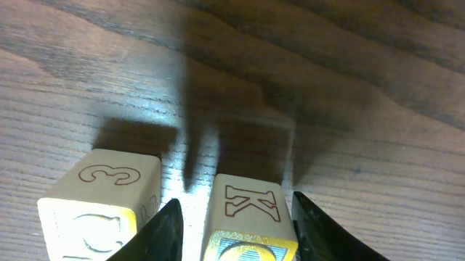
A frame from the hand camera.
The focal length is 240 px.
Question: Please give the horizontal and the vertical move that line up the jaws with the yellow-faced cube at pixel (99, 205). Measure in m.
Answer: Needs 0.039 m to the left and 0.021 m up to point at the yellow-faced cube at pixel (99, 205).

